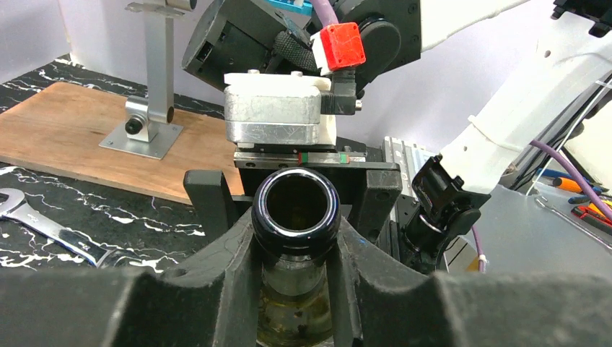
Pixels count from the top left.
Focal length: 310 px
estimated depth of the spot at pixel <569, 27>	11.3 inches.
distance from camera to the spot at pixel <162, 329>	1.8 inches.
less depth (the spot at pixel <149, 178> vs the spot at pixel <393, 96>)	The spot at pixel <149, 178>.
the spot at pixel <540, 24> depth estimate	21.0 inches.
